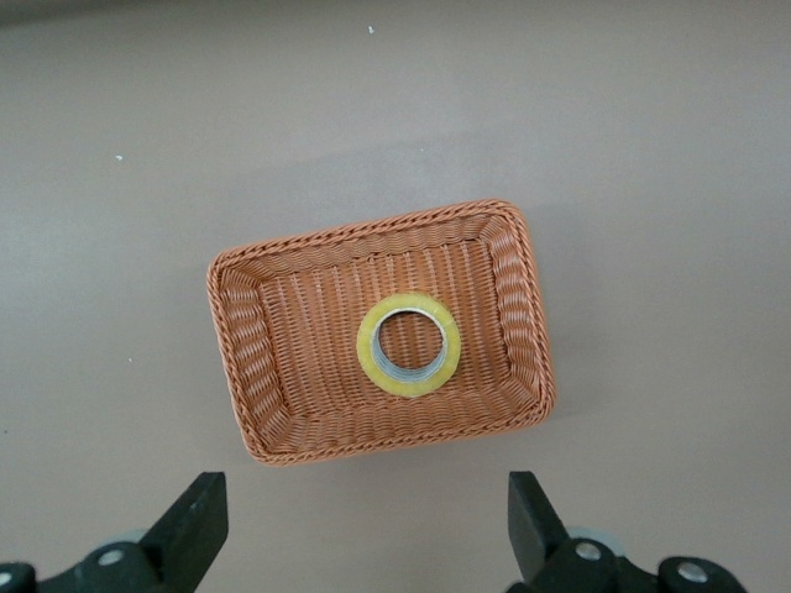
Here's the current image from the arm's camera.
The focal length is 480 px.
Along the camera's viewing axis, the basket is 20.1 in out.
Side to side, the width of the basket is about 13.3 in.
